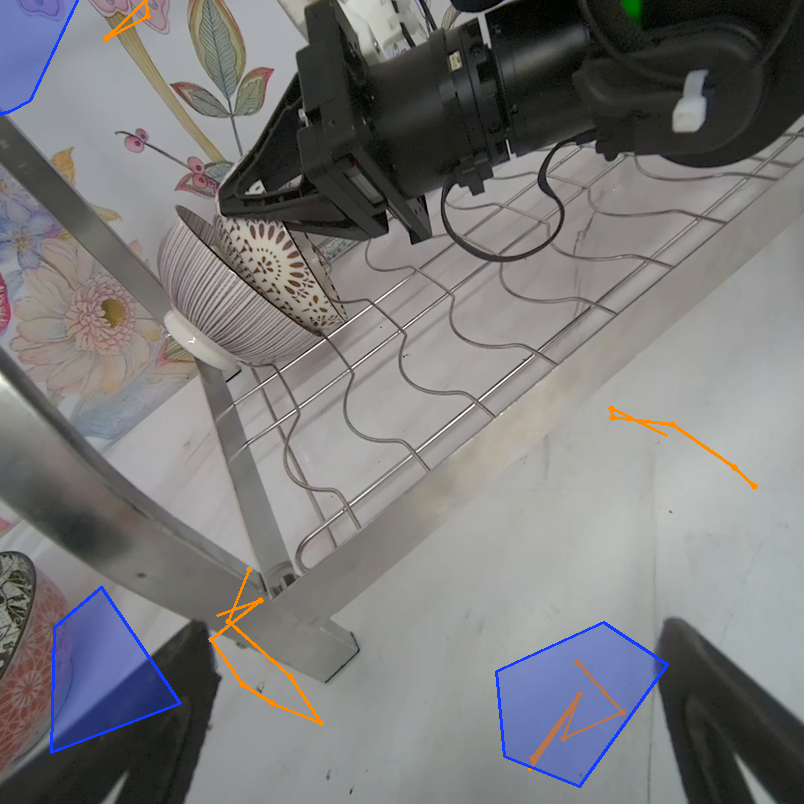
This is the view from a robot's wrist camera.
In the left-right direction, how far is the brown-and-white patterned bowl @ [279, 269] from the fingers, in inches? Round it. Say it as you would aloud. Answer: three inches to the left
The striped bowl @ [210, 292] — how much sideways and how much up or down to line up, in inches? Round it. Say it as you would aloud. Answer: five inches to the left; one inch up
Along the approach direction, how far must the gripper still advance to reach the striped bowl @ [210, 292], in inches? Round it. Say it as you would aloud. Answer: seven inches
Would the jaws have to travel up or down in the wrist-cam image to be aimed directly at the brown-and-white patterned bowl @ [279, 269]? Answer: up
